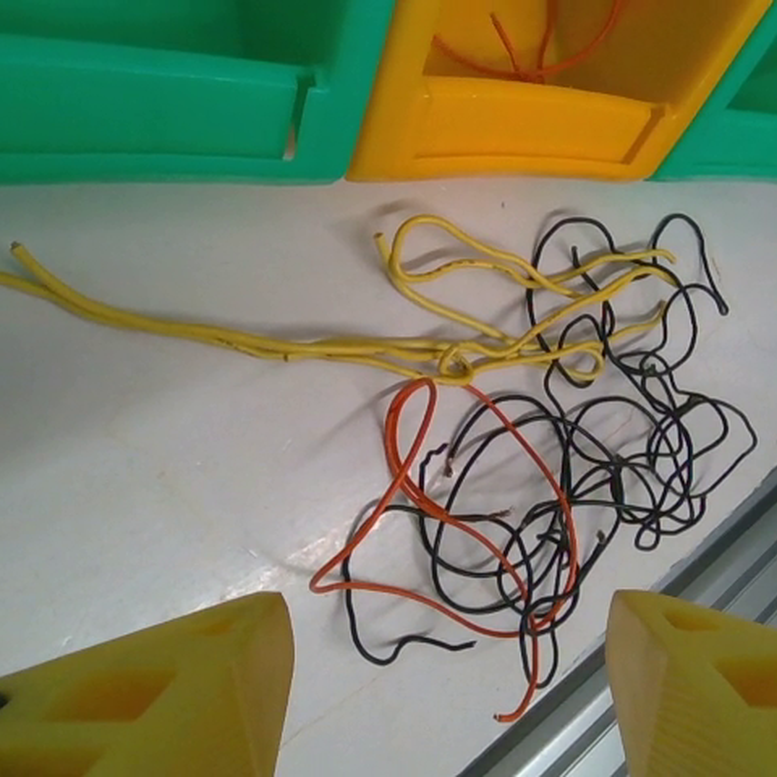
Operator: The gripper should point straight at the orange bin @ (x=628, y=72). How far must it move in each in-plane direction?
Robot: In the plane at right angles to the fingers, the tool must move to align with the orange bin @ (x=628, y=72) by 0.062 meters right and 0.076 meters up.
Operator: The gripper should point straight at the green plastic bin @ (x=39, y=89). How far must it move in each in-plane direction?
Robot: In the plane at right angles to the fingers, the tool must move to align with the green plastic bin @ (x=39, y=89) by 0.074 meters left and 0.071 meters up.
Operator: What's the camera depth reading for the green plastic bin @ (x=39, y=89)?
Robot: The green plastic bin @ (x=39, y=89) has a depth from the camera of 0.113 meters.
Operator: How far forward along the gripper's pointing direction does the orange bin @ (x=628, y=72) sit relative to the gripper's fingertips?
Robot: The approach-axis offset between the TCP and the orange bin @ (x=628, y=72) is 0.170 meters.
